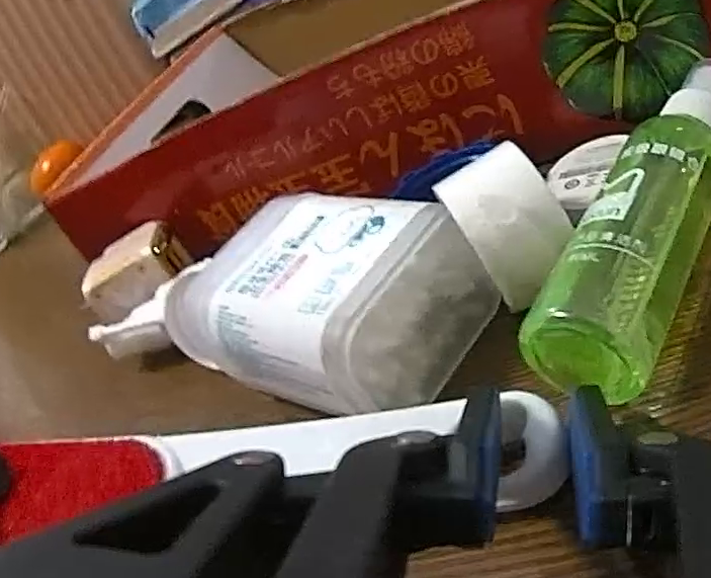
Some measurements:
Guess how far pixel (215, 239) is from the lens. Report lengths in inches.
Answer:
13.5 inches, roughly.
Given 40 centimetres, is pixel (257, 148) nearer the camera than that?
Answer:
yes
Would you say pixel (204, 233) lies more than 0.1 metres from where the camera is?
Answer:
yes
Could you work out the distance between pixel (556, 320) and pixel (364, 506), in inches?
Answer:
About 3.7 inches, straight-line.
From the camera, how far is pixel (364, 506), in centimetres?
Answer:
I'd estimate 8.2 centimetres.
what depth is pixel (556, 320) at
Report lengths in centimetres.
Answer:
I'd estimate 16.2 centimetres.
